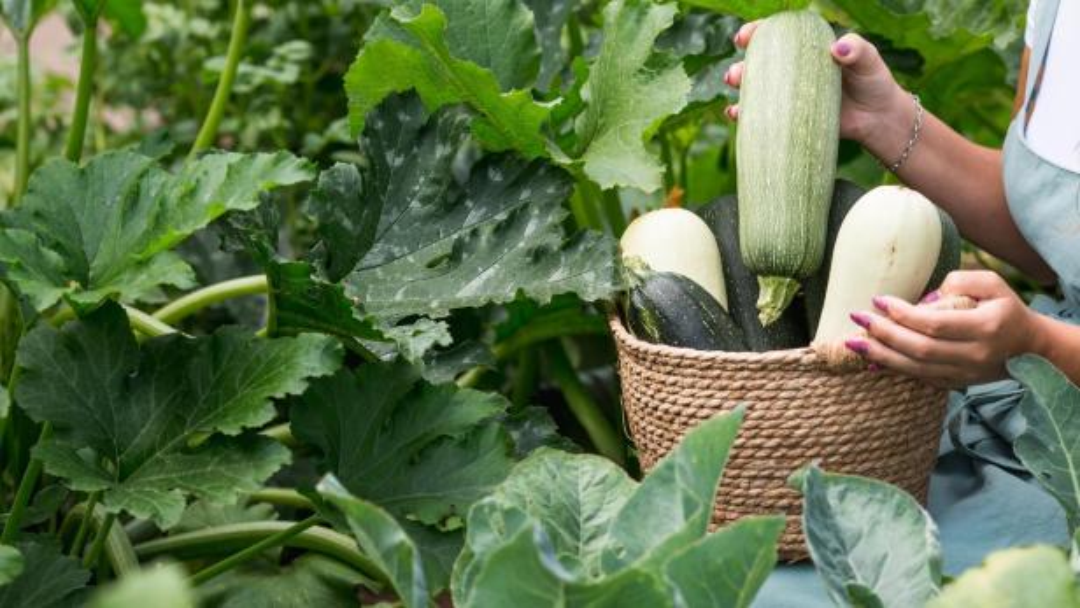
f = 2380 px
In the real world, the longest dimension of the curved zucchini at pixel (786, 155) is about 0.24 meters.
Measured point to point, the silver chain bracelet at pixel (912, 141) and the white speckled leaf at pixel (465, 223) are 0.39 meters apart.
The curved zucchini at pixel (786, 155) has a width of 0.08 meters.
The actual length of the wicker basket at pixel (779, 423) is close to 0.23 meters.
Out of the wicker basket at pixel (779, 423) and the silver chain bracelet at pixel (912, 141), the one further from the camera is the silver chain bracelet.
